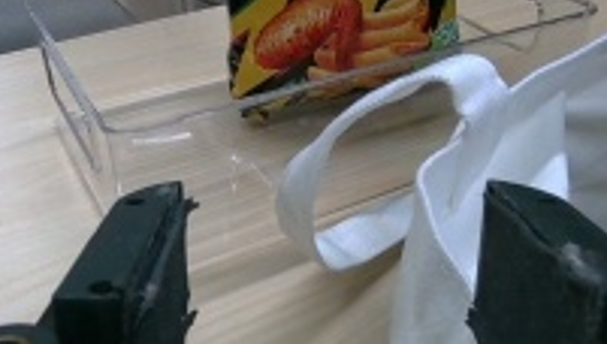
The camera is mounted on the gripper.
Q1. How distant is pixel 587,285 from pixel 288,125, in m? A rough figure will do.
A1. ~0.20 m

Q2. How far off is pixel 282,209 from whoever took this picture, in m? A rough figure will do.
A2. ~0.22 m

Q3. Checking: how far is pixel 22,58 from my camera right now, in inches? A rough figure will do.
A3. ~17 in

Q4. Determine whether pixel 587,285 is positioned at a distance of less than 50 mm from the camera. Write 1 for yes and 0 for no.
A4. 0

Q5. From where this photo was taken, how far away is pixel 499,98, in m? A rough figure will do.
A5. ~0.18 m

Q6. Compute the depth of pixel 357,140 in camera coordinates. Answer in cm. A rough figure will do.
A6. ~37 cm

